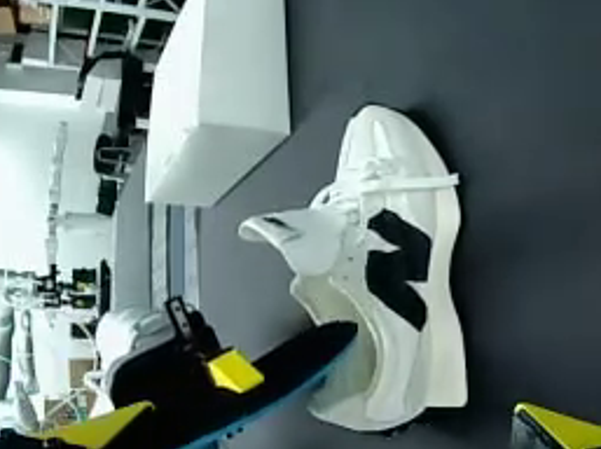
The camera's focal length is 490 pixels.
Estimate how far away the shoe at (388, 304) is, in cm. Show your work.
True size ~ 20.9 cm
Edges: (336, 175), (429, 405)
Size in pixels = sqrt((429 - 336)**2 + (405 - 175)**2) = 248 px
Depth = focal length * true size / size in pixels = 490 * 20.9 / 248 = 41.3 cm
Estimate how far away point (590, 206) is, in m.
0.301
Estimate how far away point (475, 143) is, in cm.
39.5
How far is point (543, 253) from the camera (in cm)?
33.3
